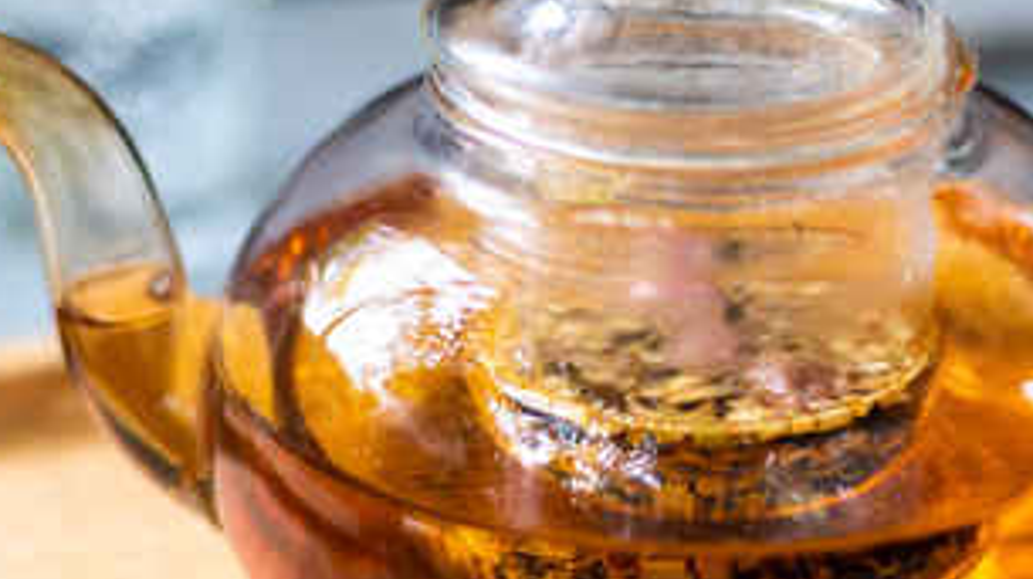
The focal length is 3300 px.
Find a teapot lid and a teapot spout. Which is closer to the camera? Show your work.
Teapot lid: pixel (692, 32), depth ~ 43.6 cm
Teapot spout: pixel (96, 248), depth ~ 48.8 cm
Comparison: 43.6 < 48.8
Closer to the camera: teapot lid
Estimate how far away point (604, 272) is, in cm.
43.8
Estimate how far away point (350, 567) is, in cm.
44.4
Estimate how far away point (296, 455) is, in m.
0.45
